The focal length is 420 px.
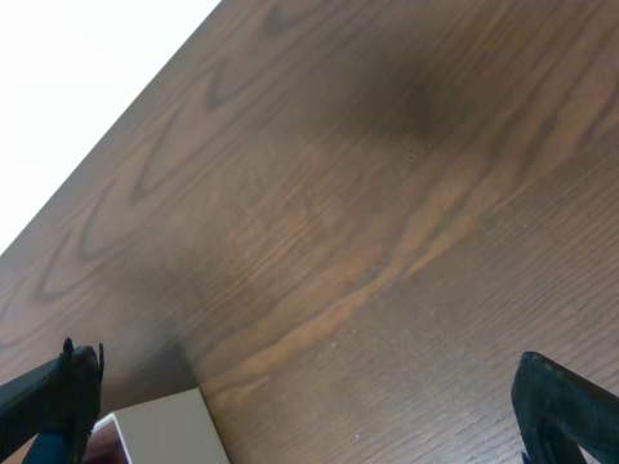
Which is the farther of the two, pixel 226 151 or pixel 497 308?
pixel 226 151

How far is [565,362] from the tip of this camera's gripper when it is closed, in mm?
228

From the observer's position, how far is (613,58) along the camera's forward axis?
0.27 meters

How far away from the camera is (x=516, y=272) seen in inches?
10.77

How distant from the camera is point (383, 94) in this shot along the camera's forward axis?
13.20 inches

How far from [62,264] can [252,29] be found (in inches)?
13.81

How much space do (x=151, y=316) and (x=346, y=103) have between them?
27.9 cm

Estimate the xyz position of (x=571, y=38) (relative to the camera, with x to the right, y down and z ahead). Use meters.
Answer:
(0.175, -0.129, 0.277)

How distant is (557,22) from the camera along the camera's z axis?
0.28 metres

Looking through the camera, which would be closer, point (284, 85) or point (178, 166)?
point (284, 85)

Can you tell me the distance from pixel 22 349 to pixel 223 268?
32.3 cm

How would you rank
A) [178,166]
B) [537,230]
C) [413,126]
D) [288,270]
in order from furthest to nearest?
[178,166], [288,270], [413,126], [537,230]

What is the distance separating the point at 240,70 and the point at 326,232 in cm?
19.3

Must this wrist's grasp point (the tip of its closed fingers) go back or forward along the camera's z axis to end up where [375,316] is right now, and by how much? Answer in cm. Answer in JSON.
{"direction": "forward", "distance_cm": 21.8}

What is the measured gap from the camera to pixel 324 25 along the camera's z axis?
1.220 feet

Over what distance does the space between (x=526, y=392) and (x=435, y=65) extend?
0.28 metres

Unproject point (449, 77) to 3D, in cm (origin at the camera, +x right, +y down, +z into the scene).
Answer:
(10.5, -11.5, 31.2)

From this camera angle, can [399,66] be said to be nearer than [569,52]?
No

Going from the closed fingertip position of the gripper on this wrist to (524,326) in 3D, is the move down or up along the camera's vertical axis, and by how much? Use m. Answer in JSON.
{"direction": "down", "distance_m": 0.026}

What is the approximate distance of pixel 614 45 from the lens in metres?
0.27

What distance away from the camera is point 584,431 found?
71 mm

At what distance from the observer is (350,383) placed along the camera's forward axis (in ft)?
1.03

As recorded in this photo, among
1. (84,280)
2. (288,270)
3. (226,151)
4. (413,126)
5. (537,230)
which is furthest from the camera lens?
(84,280)

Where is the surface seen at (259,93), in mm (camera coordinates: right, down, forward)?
(-47, -131, 395)

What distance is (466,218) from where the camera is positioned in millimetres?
293

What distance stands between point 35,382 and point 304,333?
26.9 centimetres

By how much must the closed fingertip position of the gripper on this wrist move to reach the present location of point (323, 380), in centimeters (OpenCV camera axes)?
(1.2, 8.1, 23.0)
